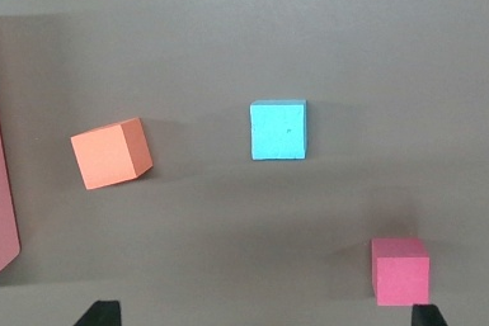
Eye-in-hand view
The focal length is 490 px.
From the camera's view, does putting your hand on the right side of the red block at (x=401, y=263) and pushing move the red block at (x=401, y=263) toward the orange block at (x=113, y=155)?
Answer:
yes
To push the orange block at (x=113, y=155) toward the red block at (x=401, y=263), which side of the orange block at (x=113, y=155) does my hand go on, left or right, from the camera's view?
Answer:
left
